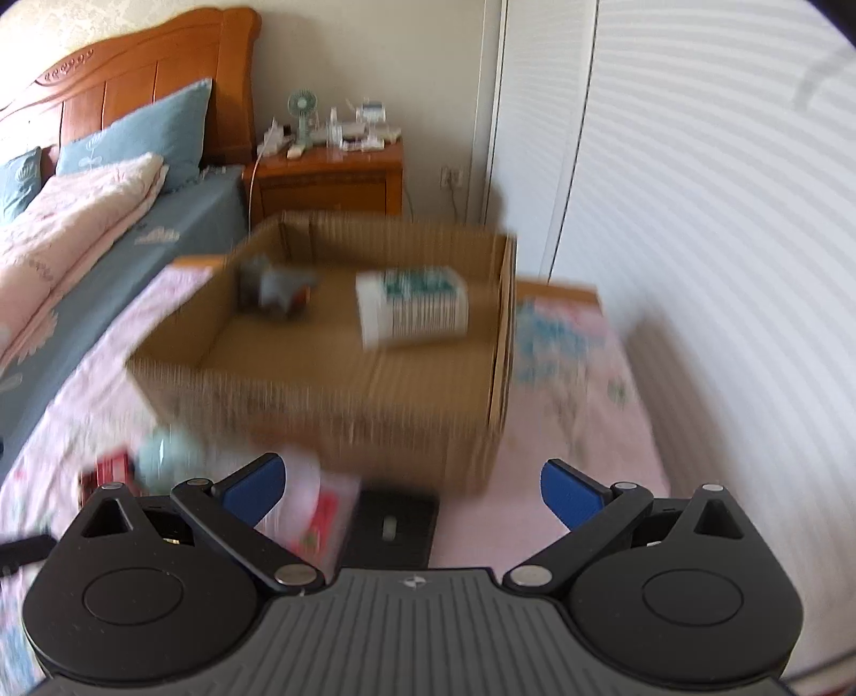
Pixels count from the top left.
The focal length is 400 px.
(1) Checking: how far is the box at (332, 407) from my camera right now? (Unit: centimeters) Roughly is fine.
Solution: 20 centimeters.
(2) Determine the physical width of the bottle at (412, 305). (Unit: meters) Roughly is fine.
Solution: 0.08 meters.
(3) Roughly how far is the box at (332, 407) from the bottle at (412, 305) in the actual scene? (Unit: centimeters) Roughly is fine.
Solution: 12 centimeters.
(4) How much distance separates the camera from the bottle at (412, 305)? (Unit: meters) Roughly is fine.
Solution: 0.30 meters.
